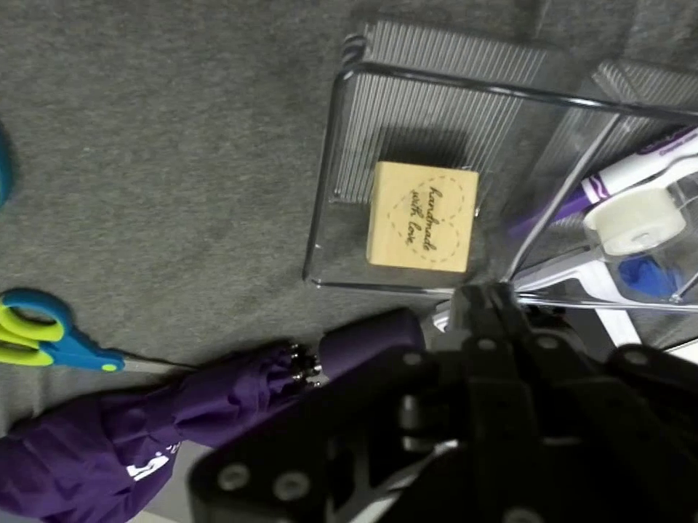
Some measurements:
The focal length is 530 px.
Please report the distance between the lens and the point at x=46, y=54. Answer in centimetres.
Approximately 23 centimetres.
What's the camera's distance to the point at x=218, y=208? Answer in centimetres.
The camera is 30 centimetres from the point at x=218, y=208.
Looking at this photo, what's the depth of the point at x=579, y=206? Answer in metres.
Maybe 0.30 metres.
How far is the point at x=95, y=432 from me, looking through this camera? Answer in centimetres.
It's roughly 45 centimetres from the lens.
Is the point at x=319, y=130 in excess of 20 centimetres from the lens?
Yes
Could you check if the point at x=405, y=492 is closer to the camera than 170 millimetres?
Yes
